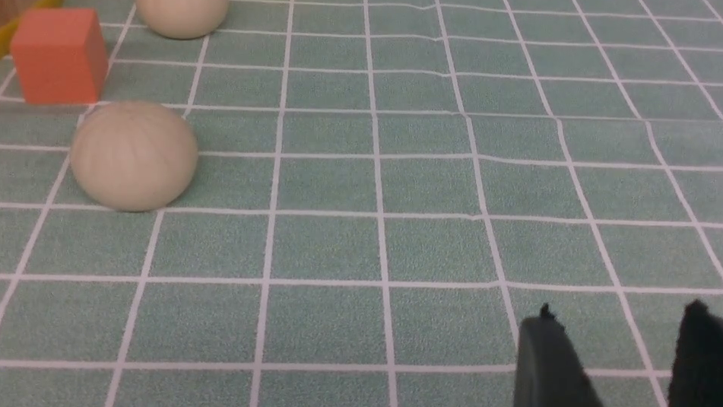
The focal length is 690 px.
The camera sees the point at (360, 401) at a depth of 0.235 metres.
Straight-line distance, the point at (360, 401) to the point at (720, 355): 0.149 metres.
The distance between the lens and the point at (341, 197) is 0.309 metres.
From the point at (451, 367) to the point at (112, 34) it is 0.279 metres.
Between the point at (452, 69) and the point at (720, 355), the one closer to the camera is the point at (720, 355).
